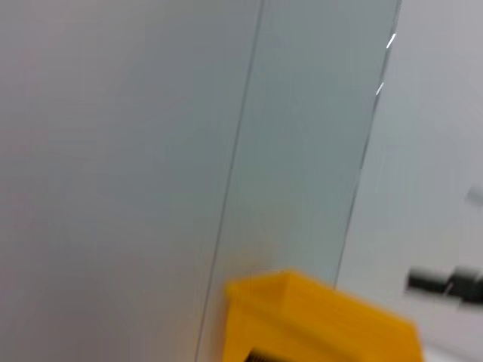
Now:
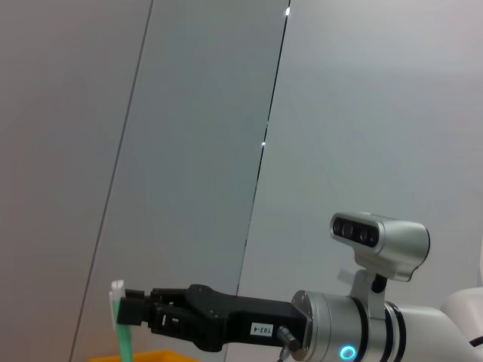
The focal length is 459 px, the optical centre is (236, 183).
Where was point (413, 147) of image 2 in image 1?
out of view
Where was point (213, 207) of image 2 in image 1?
[323, 146]
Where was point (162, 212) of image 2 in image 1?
[277, 159]
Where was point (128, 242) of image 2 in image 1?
[247, 193]
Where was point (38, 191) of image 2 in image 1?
[170, 156]
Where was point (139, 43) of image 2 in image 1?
out of view
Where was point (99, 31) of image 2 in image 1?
out of view
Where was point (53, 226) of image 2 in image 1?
[184, 187]
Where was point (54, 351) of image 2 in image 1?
[190, 298]
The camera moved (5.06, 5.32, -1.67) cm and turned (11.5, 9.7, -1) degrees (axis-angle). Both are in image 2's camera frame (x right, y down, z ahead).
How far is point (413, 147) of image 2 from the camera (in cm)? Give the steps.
Match in image 1: out of view, so can't triangulate
Estimated depth ~ 80.0 cm
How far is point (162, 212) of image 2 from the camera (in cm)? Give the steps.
Match in image 1: (277, 159)
Lens distortion: small
Corrected for the turn = (277, 159) rotated by (-11.5, -9.7, 1) degrees = (198, 252)
Parallax in y = 252 - 212 = 40 px
Pixels from centre = 252 - 183 = 69 px
Depth = (focal length * move down - pixels from centre * move ahead) / parallax = (459 * 5.32 - 69 * (-1.67)) / 40 = (2441.88 - (-115.23)) / 40 = 2557.11 / 40 = 63.9 cm
